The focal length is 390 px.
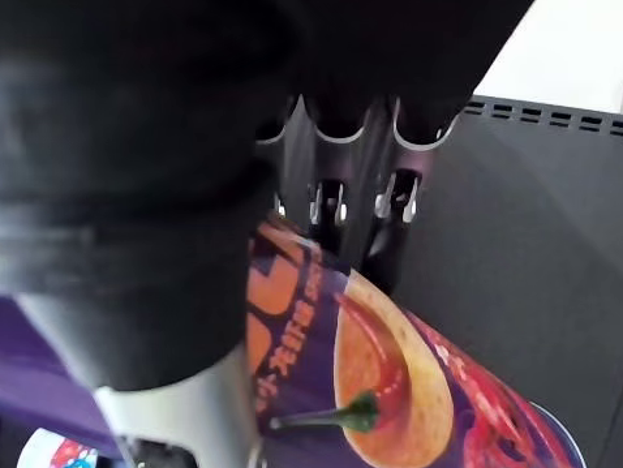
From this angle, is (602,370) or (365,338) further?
(602,370)

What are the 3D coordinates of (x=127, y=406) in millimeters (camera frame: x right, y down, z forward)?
(-30, 28, 59)

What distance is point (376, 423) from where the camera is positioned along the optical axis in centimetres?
8.8

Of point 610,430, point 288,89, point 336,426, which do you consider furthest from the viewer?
point 610,430

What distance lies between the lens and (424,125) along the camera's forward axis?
0.119 metres

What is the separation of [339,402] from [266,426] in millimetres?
17

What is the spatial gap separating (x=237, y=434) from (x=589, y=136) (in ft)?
1.342

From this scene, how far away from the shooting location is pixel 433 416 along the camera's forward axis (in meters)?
0.095

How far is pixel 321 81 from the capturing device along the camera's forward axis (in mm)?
80

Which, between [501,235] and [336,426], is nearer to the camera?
[336,426]

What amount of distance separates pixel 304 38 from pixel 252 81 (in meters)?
0.017

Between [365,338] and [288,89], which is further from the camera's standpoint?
[365,338]

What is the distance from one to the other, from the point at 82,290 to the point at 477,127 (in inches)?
15.22

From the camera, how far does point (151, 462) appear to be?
2.42 inches

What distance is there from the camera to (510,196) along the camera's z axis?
0.372m

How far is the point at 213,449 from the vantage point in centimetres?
6.3

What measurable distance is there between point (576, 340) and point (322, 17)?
38.9 cm

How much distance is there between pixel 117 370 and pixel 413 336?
0.071 meters

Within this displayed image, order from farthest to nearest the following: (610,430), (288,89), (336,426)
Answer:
(610,430) → (336,426) → (288,89)

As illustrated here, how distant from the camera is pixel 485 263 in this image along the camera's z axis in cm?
37.0

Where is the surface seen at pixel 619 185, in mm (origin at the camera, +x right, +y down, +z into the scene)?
(256, -38, 365)

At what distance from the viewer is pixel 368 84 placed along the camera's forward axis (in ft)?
0.276

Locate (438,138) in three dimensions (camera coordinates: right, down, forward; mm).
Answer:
(37, -27, 124)
